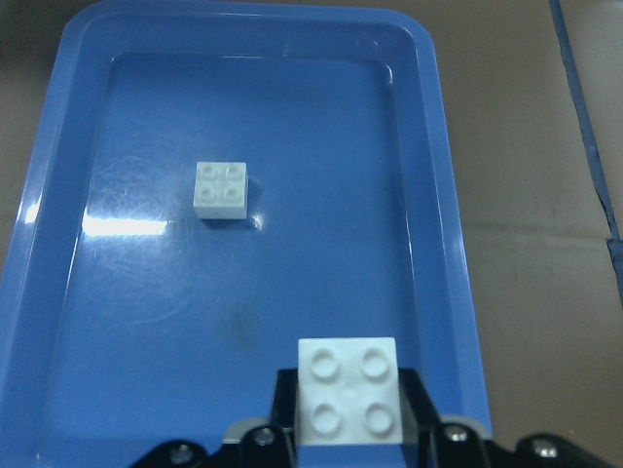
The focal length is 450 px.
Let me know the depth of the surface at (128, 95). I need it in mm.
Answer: Around 330 mm
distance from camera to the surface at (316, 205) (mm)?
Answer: Around 306 mm
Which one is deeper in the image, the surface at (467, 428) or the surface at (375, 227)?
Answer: The surface at (375, 227)
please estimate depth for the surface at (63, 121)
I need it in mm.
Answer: Around 293 mm
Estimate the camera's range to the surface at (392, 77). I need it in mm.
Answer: Around 350 mm
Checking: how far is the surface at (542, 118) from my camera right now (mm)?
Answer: Around 352 mm
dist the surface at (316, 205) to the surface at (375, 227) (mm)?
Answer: Around 42 mm
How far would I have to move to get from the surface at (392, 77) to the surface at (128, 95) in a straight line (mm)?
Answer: Around 198 mm
